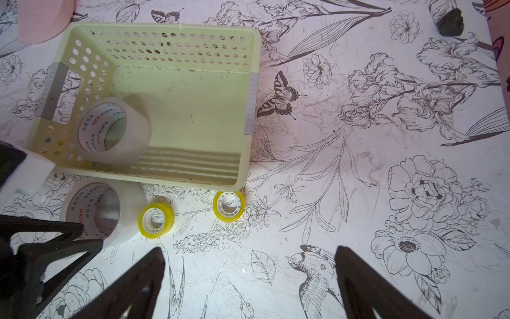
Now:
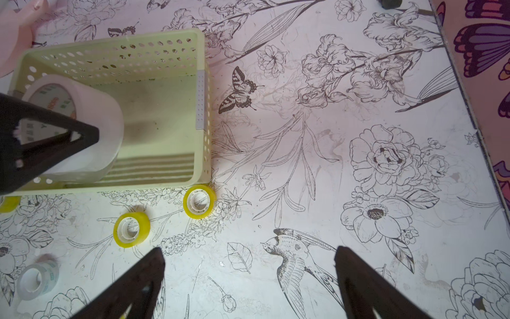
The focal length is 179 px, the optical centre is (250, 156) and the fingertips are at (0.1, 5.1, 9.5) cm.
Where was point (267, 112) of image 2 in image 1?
[307, 123]
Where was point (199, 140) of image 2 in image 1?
[246, 146]
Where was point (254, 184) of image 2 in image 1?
[285, 195]
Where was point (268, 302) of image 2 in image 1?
[287, 317]
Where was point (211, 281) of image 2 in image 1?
[231, 286]
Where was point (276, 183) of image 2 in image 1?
[308, 198]
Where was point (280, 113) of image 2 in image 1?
[320, 126]
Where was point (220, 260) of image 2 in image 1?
[243, 267]
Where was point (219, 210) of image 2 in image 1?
[247, 215]
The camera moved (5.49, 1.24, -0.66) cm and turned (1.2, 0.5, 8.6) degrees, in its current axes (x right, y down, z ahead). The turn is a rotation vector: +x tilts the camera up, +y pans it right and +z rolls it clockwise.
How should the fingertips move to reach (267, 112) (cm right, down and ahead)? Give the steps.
Match in image 1: (307, 123)
Lens distortion: small
With the camera's turn undone = (307, 123) rotated by (-1.2, -0.5, -8.6) degrees = (300, 119)
Shift in x = 300 - 267 = 33 px
Pixels from centre = 300 - 250 = 50 px
Depth = (focal length * move right - pixels from centre * move ahead) / shift = (179 * 5.49 - 50 * (-0.66)) / 33 = (982.71 - (-33)) / 33 = 1015.71 / 33 = 30.8 cm
Right of the camera: about 3.0 cm
Down from the camera: about -7.2 cm
Offset = (right, down, depth) - fingertips = (3.0, -7.2, 30.8) - (0.1, 5.1, 9.5) = (2.9, -12.3, 21.3) cm
Would closing now pinch that exact spot? no
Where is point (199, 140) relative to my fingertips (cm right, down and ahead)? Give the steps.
Match in image 1: (246, 146)
Lens distortion: small
With the camera's turn undone = (246, 146) rotated by (-1.2, -0.5, -8.6) degrees = (243, 151)
Shift in x = 243 - 199 = 44 px
Pixels from centre = 243 - 250 = -7 px
Depth = (focal length * move right - pixels from centre * move ahead) / shift = (179 * 5.49 - (-7) * (-0.66)) / 44 = (982.71 - 4.62) / 44 = 978.09 / 44 = 22.2 cm
Right of the camera = (x - centre x) * depth / focal length = (199 - 250) * 22.2 / 179 = -6.3 cm
Down from the camera = (y - centre y) * depth / focal length = (140 - 156) * 22.2 / 179 = -2.0 cm
Offset = (right, down, depth) - fingertips = (-6.3, -2.0, 22.2) - (0.1, 5.1, 9.5) = (-6.4, -7.1, 12.7) cm
Would closing now pinch that exact spot? no
